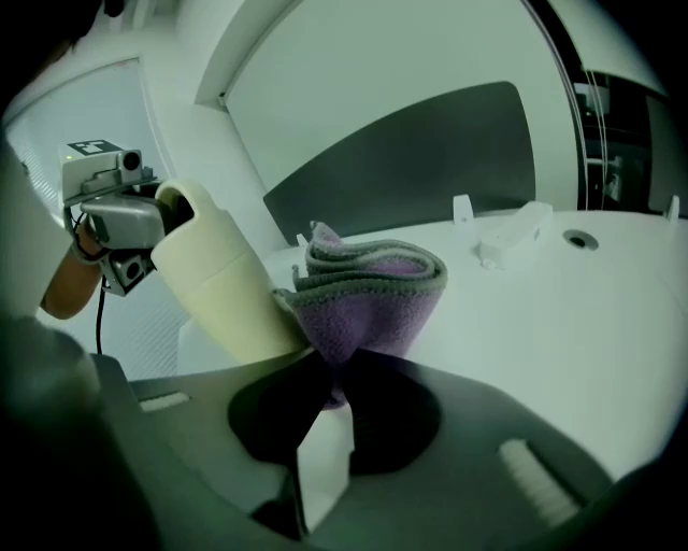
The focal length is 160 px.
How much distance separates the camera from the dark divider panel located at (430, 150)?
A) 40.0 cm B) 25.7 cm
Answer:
B
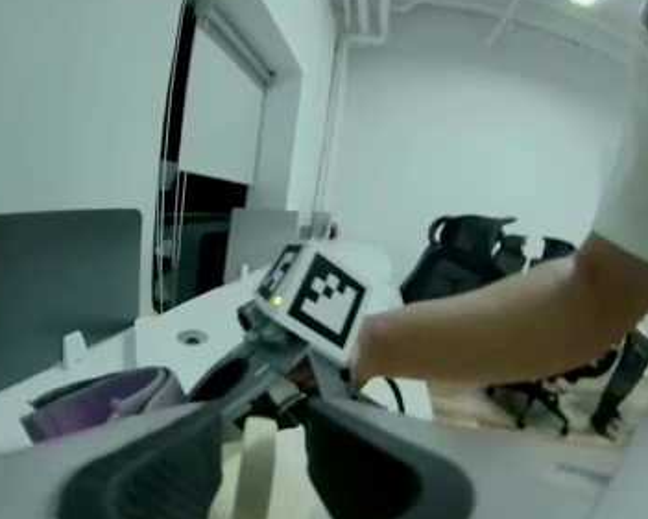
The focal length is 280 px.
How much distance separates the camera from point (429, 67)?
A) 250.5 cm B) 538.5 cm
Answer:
A
